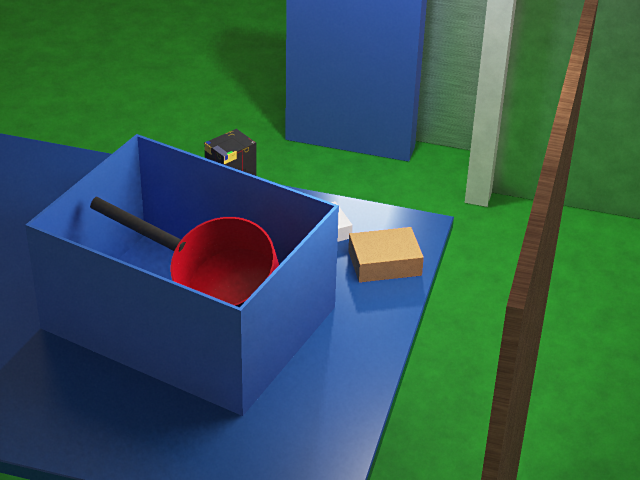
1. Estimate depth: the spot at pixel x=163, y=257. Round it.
about 2.4 metres
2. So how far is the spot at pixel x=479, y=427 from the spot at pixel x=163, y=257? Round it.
about 1.1 metres
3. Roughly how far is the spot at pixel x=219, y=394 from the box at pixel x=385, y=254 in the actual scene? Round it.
about 0.4 metres
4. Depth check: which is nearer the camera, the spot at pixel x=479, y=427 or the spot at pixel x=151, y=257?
the spot at pixel x=151, y=257
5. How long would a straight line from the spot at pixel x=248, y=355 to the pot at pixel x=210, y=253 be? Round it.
about 0.3 metres
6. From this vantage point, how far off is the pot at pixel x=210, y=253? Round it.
about 2.2 metres
